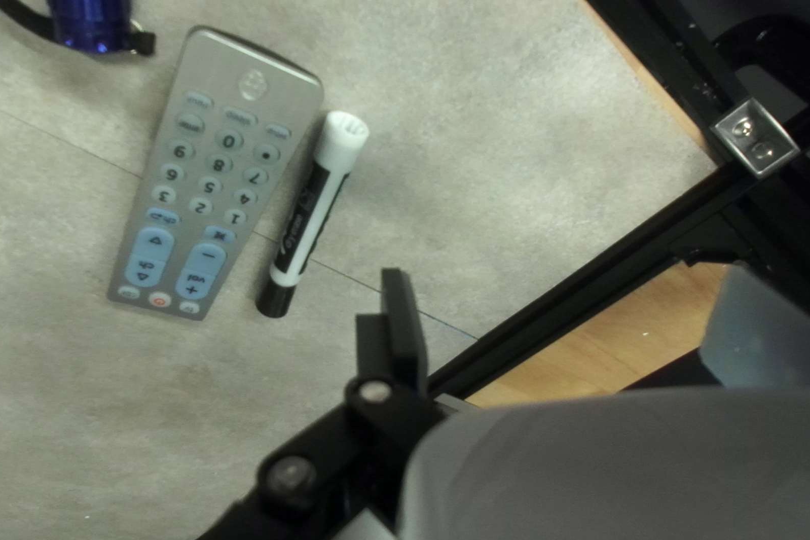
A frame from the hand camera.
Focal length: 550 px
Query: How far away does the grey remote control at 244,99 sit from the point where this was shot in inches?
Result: Estimated at 7.4 inches.
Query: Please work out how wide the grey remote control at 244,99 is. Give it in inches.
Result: Just about 1.8 inches.
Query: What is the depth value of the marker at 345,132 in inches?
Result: I'd estimate 8.5 inches.
